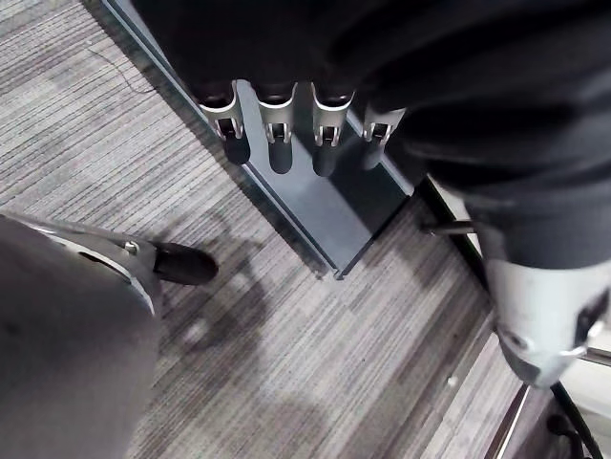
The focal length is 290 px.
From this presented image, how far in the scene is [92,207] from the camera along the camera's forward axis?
0.508 m

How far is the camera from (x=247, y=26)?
0.064 m

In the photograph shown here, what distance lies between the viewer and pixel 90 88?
1.684ft

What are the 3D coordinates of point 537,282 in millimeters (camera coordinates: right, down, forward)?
(67, 13, 87)

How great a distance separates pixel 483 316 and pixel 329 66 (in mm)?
995

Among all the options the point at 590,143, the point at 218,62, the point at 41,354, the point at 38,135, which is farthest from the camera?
the point at 38,135

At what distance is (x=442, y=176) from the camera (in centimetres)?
7.9

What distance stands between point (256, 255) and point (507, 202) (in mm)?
574

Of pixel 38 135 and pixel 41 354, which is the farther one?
pixel 38 135

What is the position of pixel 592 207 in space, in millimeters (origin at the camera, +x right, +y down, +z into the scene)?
(62, -7, 64)

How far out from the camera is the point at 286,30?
63 mm

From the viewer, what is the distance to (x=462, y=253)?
865 millimetres

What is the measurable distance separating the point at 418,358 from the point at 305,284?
1.239 feet

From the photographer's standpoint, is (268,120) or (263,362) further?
(263,362)

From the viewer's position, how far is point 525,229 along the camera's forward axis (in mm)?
75

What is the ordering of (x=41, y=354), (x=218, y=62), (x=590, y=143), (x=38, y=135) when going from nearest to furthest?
(x=590, y=143) → (x=218, y=62) → (x=41, y=354) → (x=38, y=135)

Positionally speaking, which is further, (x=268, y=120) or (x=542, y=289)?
(x=268, y=120)

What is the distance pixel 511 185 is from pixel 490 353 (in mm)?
1010

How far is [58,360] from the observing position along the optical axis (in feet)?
0.387

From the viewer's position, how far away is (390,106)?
70 millimetres

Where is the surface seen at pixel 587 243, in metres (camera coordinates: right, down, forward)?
(0.068, 0.001, 0.072)

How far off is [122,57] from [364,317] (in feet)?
2.399

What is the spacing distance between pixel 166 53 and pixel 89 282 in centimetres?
14.7
